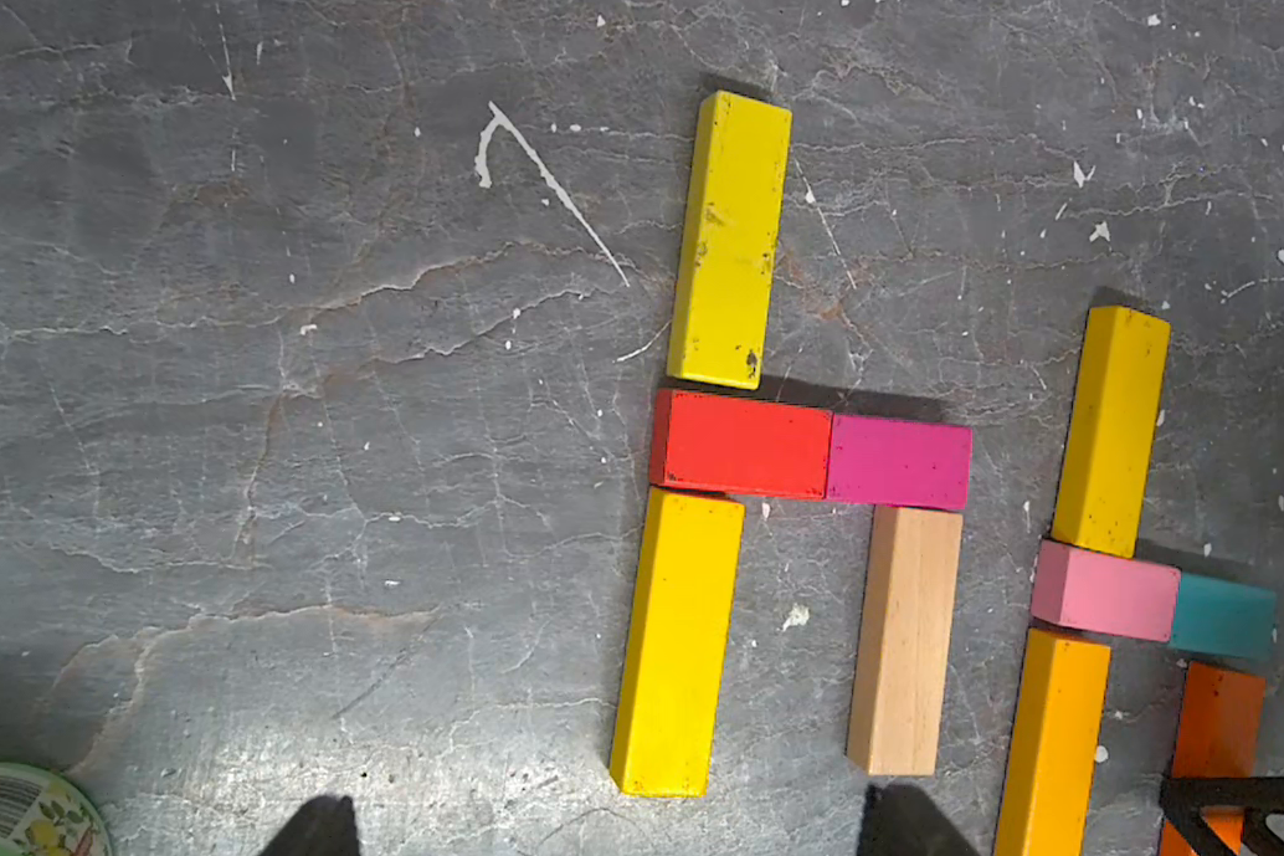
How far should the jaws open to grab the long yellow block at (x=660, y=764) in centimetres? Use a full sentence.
Side to side, the width of the long yellow block at (x=660, y=764) is about 3.3 centimeters.

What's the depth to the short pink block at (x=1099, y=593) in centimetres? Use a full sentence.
The short pink block at (x=1099, y=593) lies at roughly 32.5 centimeters from the camera.

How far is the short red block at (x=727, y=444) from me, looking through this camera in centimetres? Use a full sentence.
The camera's distance to the short red block at (x=727, y=444) comes out to 27.1 centimeters.

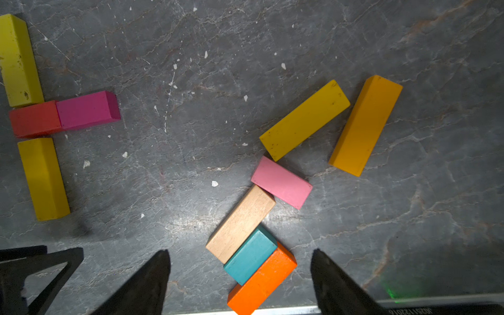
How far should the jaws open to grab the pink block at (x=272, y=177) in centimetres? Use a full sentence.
Side to side, the width of the pink block at (x=272, y=177) is about 2.9 centimeters.

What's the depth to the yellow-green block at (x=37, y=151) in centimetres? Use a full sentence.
The yellow-green block at (x=37, y=151) lies at roughly 20.2 centimeters from the camera.

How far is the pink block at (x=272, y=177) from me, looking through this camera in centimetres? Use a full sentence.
The camera's distance to the pink block at (x=272, y=177) comes out to 18.9 centimeters.

